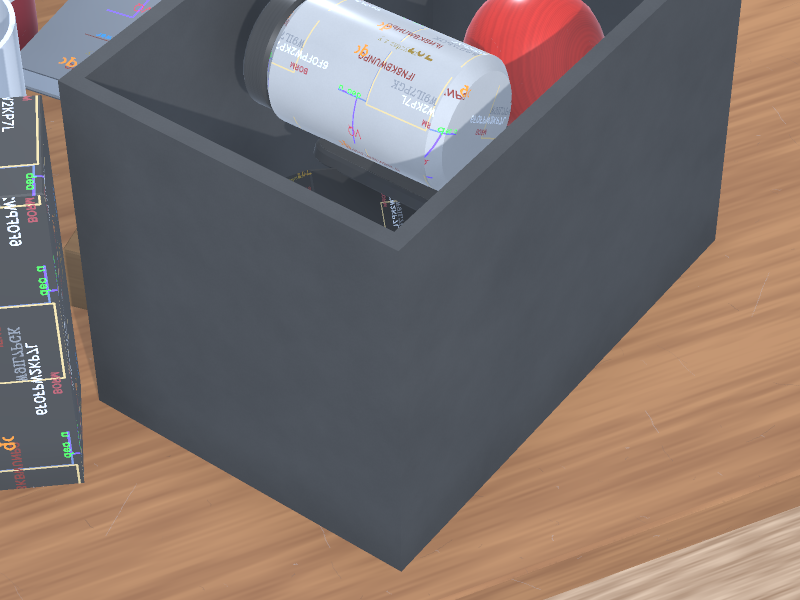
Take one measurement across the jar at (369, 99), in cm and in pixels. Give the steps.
True size ≈ 7.0 cm
Edges: (348, 149), (404, 18)
Size in the image = √((404 − 348)² + (149 − 18)²) = 142 px
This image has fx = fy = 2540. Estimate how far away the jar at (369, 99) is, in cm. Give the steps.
Distance from the camera = focal length × true size / size in the image = 2540 × 7.0 / 142 = 125.2 cm
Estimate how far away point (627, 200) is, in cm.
131.0
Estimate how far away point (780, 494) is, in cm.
132.2
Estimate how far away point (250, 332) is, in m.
1.227
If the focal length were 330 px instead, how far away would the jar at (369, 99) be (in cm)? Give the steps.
Distance from the camera = focal length × true size / size in the image = 330 × 7.0 / 142 = 16.3 cm
